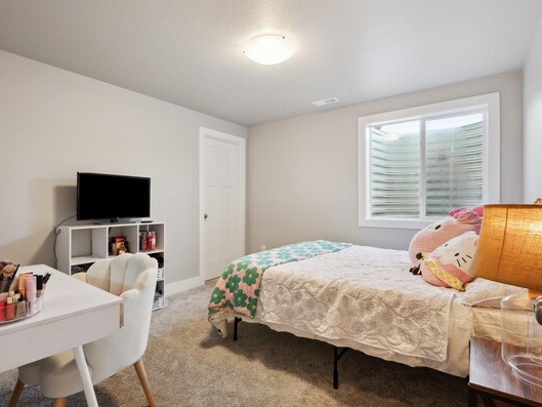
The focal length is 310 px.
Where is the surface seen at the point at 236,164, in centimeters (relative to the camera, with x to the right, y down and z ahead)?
(-57, -63, 492)

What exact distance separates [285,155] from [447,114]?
2.10m

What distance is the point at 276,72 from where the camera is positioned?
9.69 feet

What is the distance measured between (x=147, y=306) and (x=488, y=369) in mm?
1509

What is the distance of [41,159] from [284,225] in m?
3.11

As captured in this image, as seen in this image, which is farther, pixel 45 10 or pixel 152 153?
pixel 152 153

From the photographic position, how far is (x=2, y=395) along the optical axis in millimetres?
1816

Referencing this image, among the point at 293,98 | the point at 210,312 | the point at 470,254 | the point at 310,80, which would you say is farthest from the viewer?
the point at 293,98

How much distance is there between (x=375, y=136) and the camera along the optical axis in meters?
3.99

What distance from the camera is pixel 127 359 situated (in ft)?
4.96

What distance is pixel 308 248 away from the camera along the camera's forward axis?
10.6 ft

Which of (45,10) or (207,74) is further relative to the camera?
(207,74)

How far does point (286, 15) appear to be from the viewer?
2.05 meters

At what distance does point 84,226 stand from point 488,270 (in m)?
3.08

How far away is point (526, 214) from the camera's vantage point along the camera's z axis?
105 centimetres

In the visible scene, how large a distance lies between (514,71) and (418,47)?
125 centimetres

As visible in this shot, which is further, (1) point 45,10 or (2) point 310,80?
(2) point 310,80

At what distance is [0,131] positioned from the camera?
8.04 feet

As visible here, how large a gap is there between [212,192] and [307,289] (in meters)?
2.73

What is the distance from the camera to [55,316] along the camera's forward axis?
1111 millimetres

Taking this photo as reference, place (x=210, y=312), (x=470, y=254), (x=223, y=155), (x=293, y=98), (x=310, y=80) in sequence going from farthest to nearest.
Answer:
(x=223, y=155) → (x=293, y=98) → (x=310, y=80) → (x=210, y=312) → (x=470, y=254)

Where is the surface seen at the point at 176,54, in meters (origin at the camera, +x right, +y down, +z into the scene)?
(-0.81, -1.28, 2.57)

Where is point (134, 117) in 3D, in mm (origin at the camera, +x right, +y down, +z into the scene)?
(-1577, -995, 3446)
